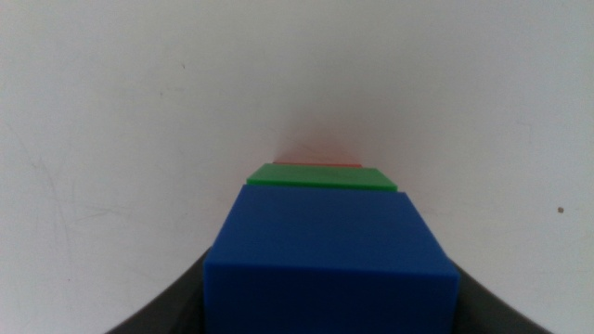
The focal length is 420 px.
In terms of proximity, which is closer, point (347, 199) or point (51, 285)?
point (347, 199)

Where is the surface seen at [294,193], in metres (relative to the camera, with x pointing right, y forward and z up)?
(0.001, 0.150, -0.009)

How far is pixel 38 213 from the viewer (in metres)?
0.24

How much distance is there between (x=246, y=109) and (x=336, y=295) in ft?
0.51

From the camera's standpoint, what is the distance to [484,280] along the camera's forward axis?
0.774ft

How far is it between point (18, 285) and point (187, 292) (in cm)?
20.4

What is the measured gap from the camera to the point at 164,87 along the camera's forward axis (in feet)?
0.77

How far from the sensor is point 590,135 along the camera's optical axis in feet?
0.76

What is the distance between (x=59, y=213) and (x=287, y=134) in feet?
0.45

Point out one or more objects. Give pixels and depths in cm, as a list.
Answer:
- blue cube (331, 260): 9.9 cm

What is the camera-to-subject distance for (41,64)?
23.4 cm

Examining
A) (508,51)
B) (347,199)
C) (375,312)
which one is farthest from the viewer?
(508,51)

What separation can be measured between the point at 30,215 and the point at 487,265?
0.26 m

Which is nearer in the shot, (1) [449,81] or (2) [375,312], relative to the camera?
(2) [375,312]

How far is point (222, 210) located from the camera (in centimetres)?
23.7

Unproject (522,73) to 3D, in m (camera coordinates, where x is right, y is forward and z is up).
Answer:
(0.126, 0.229, 0.052)

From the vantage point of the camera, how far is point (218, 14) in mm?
231

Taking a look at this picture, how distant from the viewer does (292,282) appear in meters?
0.09
